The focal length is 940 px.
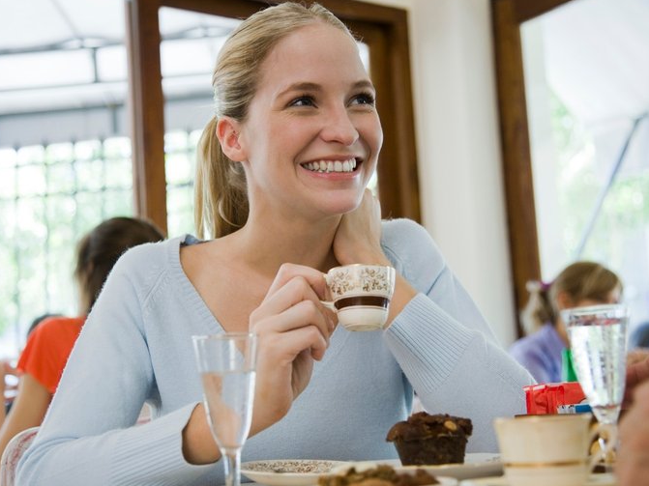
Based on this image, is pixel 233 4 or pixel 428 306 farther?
pixel 233 4

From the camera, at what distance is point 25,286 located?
148 inches

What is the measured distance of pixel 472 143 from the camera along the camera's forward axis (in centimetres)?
420

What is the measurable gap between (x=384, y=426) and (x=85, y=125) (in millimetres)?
2612

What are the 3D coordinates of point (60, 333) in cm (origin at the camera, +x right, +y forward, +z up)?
(-76, 272, -26)

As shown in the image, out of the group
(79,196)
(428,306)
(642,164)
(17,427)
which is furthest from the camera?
(642,164)

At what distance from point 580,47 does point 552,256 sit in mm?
1031

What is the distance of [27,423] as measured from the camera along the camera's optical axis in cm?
264

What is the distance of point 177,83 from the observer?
3.92 m

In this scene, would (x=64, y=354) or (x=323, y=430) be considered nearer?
(x=323, y=430)

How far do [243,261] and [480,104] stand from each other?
9.19 feet

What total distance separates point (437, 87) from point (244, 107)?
2762 mm

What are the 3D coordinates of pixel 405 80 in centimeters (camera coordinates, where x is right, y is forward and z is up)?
(38, 437, 75)

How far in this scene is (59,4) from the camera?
12.3 feet

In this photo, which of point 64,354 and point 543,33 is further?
point 543,33

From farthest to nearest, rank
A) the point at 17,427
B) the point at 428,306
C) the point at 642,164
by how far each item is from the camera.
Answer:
the point at 642,164 → the point at 17,427 → the point at 428,306

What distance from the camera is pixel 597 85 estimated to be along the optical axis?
467 cm

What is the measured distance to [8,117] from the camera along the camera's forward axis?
3.71 meters

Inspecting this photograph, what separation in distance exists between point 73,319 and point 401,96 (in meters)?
2.13

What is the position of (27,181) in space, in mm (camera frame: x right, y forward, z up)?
(-1186, 3801, 247)

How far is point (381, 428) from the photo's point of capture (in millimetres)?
1603

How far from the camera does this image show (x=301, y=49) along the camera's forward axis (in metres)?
1.60

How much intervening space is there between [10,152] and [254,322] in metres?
2.90
